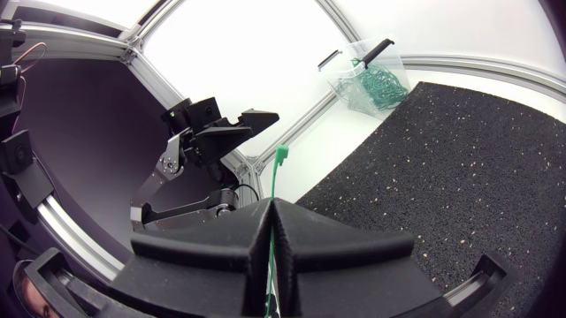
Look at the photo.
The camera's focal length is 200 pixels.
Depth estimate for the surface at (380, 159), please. 0.387m.
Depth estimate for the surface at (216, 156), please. 0.308m.
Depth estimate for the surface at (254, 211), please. 0.078m.
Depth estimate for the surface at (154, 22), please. 0.579m.
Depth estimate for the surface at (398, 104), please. 0.464m.
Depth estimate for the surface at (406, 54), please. 0.552m.
